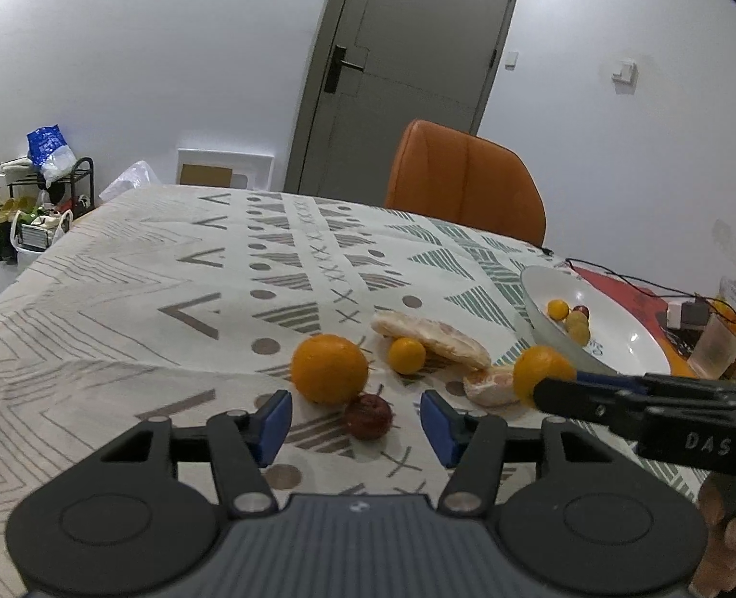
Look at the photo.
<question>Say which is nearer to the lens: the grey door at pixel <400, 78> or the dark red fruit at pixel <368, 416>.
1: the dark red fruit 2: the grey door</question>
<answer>1: the dark red fruit</answer>
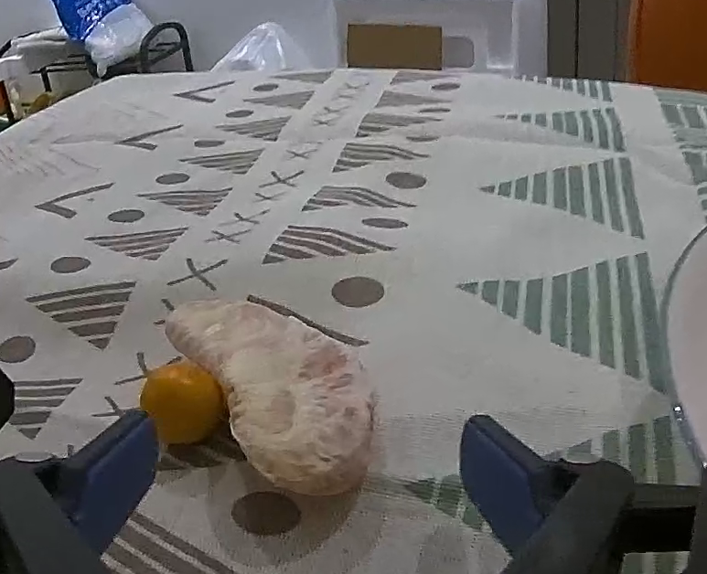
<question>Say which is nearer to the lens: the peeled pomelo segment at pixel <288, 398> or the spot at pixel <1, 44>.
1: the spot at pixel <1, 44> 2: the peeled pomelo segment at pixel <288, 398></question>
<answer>2: the peeled pomelo segment at pixel <288, 398></answer>
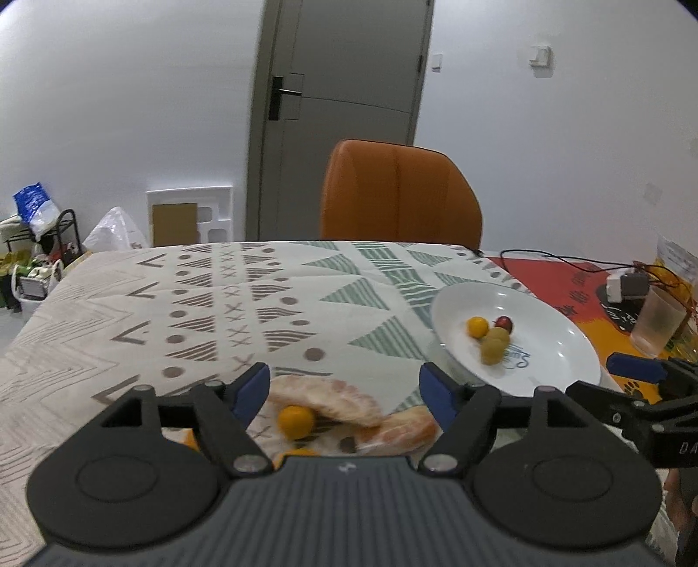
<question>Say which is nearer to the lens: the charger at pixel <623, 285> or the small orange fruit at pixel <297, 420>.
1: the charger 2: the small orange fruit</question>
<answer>2: the small orange fruit</answer>
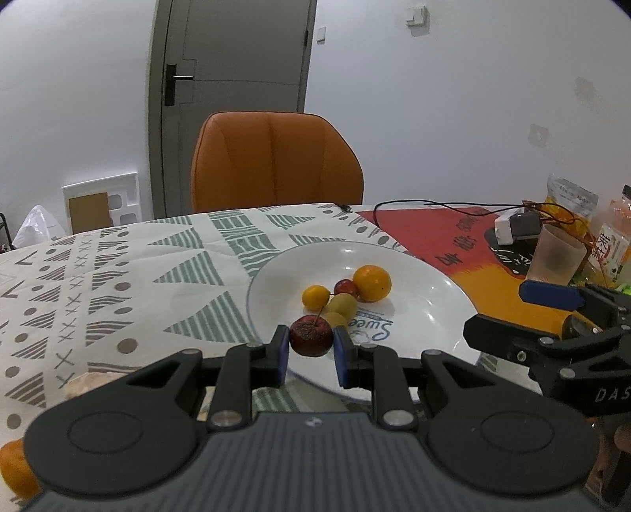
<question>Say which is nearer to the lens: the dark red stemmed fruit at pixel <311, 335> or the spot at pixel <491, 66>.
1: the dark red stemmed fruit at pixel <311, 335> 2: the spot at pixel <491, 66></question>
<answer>1: the dark red stemmed fruit at pixel <311, 335></answer>
